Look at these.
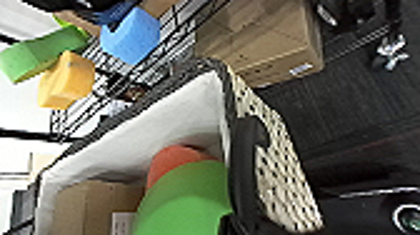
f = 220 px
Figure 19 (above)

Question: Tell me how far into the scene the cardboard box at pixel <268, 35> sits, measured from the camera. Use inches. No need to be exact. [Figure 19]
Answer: Around 18 inches

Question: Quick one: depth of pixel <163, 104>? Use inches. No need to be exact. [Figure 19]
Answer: Around 10 inches

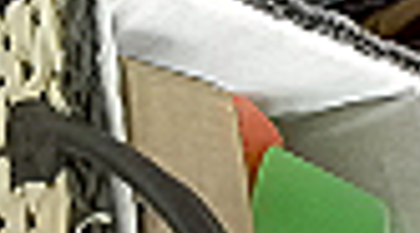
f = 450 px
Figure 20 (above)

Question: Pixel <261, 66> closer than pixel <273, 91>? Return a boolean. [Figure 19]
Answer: True

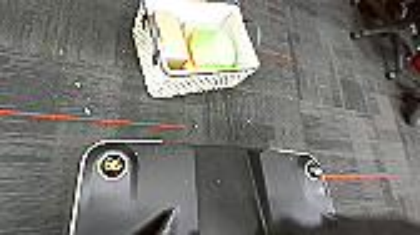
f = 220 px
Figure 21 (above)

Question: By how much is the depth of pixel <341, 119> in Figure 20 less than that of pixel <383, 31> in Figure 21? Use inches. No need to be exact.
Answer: 44 inches

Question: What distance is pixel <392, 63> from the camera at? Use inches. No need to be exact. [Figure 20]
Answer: Around 16 inches

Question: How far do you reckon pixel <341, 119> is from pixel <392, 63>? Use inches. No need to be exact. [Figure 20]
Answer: Around 3 inches

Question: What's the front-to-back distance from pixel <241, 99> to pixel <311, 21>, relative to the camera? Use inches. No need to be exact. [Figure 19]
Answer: Around 9 inches

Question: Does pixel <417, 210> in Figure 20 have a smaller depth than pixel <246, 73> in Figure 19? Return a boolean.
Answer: True

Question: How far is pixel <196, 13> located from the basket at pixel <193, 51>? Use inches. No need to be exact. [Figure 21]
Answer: Around 6 inches

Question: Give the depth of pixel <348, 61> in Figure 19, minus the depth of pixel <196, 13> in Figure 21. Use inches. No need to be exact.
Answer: -15 inches

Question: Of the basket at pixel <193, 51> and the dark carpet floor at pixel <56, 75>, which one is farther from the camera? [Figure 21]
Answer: The basket

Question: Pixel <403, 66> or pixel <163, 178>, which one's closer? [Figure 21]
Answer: Pixel <163, 178>

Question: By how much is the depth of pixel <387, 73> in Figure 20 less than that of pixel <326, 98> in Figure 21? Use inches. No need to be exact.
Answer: 33 inches

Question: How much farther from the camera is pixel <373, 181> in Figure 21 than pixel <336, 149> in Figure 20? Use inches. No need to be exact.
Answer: 31 inches

